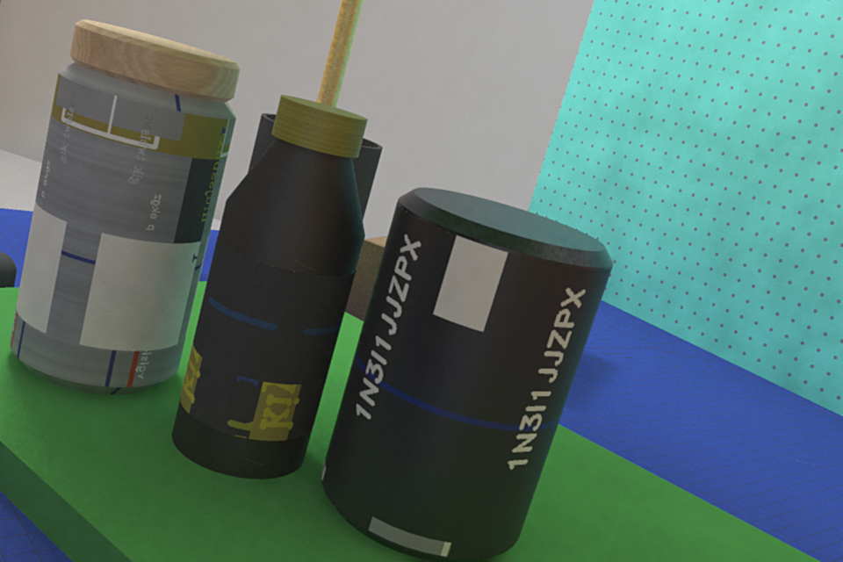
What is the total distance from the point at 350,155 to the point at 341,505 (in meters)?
0.115

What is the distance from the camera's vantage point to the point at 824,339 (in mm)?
692

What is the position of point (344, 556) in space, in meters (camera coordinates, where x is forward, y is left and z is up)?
(0.269, 0.024, -0.086)

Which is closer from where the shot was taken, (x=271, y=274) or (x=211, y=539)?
(x=211, y=539)

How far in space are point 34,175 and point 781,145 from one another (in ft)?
12.685

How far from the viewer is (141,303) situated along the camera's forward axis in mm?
317

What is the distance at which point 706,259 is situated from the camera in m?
0.772

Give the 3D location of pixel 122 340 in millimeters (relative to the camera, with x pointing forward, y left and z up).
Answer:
(318, 110, -22)

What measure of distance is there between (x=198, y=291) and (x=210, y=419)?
196mm

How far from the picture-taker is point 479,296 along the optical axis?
25.6cm

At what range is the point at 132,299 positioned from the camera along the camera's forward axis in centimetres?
31.5

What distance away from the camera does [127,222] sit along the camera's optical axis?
30.5 cm

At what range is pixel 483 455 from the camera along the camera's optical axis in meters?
0.268

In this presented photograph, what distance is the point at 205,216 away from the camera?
1.076 ft

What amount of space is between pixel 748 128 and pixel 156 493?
0.632 meters

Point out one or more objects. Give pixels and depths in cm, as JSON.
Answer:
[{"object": "jar", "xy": [123, 210], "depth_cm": 30.3}]

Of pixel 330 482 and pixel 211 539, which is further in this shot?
pixel 330 482
